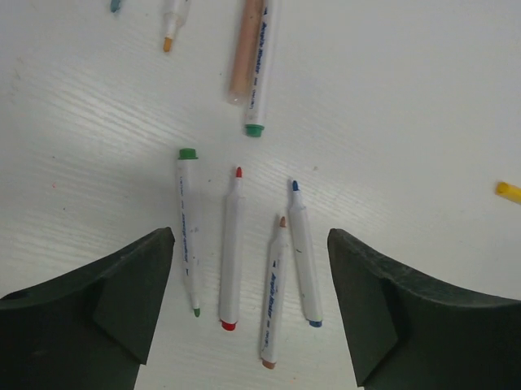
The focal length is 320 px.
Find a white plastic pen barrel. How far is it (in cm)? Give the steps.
Position in the image: (301, 231)
Edge pixels: (293, 182), (315, 327)
Apparent size = √((315 − 293)² + (327 − 182)²) = 147 px
True size ≈ 11.4 cm
Depth = focal length × true size ÷ apparent size = 320 × 11.4 ÷ 147 = 24.8 cm
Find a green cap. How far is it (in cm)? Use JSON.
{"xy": [187, 153], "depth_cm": 20.0}
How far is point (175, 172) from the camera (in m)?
0.204
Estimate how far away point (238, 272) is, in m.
0.223
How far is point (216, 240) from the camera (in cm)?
21.8
